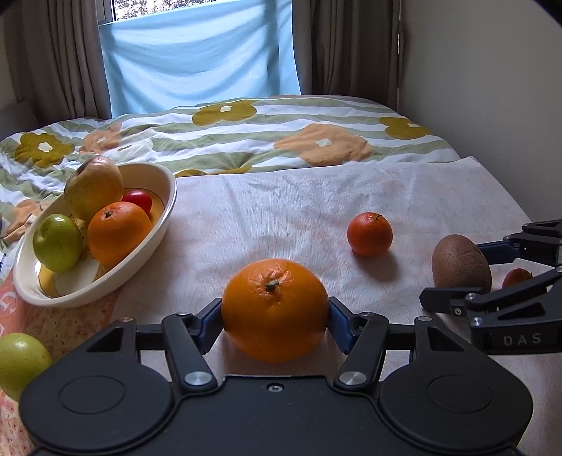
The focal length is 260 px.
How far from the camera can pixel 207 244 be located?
216mm

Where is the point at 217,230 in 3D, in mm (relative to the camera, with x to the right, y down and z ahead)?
(-51, -12, 228)

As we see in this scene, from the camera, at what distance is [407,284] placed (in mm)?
181

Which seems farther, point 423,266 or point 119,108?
point 119,108

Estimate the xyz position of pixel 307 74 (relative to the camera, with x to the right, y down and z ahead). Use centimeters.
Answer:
(17.2, -91.0, 118.3)

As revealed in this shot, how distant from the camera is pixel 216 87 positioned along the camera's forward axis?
1.265 metres

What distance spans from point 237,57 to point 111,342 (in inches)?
60.38

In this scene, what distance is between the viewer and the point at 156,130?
2.852 ft

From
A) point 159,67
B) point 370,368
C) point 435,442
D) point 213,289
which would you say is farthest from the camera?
point 159,67

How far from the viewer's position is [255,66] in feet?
4.001

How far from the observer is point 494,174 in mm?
654

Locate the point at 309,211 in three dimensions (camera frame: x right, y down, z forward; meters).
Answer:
(0.032, -0.030, 0.240)

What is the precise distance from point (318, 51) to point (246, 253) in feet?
4.470

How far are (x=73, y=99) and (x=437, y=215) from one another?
1709 millimetres

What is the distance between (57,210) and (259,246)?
0.260 metres

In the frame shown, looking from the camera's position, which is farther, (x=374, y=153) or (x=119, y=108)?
(x=119, y=108)

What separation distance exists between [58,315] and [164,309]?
0.368 feet

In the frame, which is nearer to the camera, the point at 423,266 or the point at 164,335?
the point at 164,335

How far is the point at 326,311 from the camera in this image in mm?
128

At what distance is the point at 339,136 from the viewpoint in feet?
2.474

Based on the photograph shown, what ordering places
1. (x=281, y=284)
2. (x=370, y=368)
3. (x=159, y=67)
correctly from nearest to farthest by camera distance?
1. (x=370, y=368)
2. (x=281, y=284)
3. (x=159, y=67)

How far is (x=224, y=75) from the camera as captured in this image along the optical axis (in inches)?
48.29

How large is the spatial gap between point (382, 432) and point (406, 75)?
4.840ft
